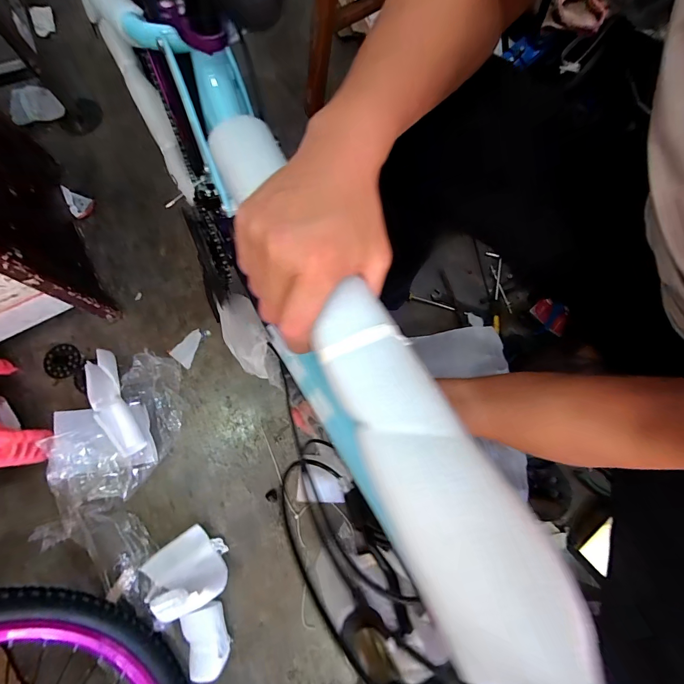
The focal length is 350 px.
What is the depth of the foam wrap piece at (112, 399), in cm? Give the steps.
Endpoints: (96, 350), (135, 454)
Real size ≈ 21.4 cm
Size in the image = √((135 − 96)² + (454 − 350)²) = 111 px
Distance = focal length × real size ÷ size in the image = 350 × 21.4 ÷ 111 = 67.5 cm
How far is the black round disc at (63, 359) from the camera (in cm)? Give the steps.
Endpoints: (43, 361), (82, 361)
Real size ≈ 8.6 cm
Size in the image = 82 − 43 = 39 px
Distance = focal length × real size ÷ size in the image = 350 × 8.6 ÷ 39 = 77.2 cm
